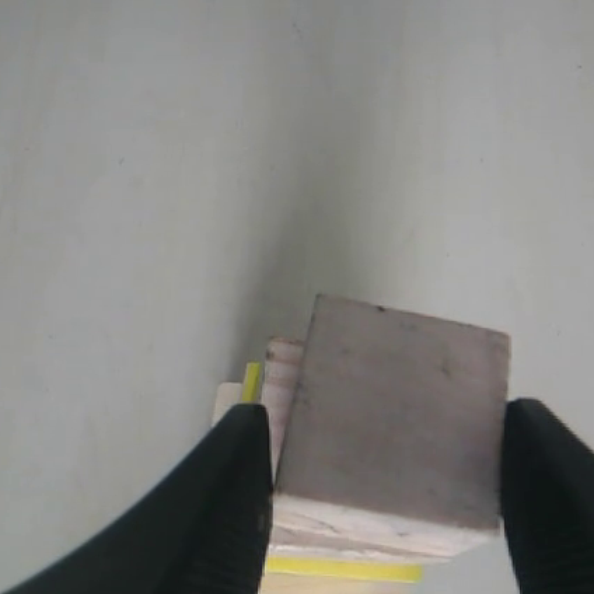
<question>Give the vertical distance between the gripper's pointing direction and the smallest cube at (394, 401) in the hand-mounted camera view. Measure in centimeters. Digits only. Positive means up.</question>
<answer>+0.9</answer>
